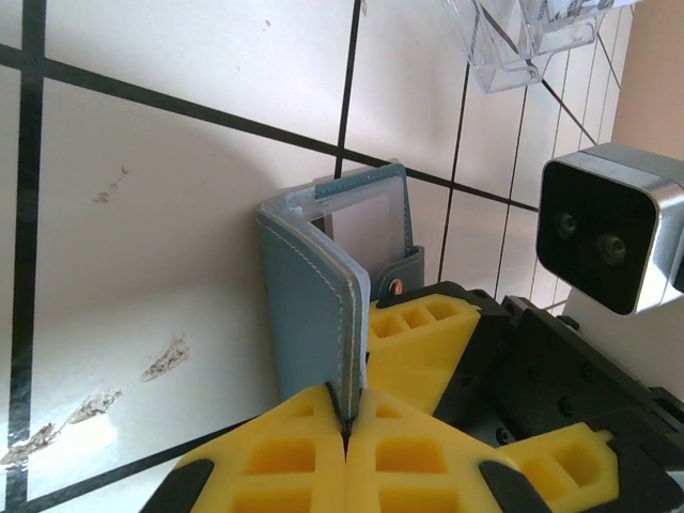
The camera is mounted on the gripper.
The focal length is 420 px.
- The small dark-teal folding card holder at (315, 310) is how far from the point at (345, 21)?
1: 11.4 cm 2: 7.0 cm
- 1
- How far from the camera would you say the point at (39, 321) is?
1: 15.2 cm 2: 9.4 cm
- 2
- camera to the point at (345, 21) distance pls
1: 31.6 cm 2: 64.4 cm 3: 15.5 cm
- 3
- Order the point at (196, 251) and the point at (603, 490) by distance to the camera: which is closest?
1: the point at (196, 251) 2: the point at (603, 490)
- 2
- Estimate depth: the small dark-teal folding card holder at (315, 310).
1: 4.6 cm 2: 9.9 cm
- 2
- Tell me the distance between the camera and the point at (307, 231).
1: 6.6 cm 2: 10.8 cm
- 2
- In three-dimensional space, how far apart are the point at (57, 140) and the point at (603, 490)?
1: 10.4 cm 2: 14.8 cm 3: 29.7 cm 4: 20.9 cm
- 2
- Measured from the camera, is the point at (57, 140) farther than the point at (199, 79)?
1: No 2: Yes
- 1
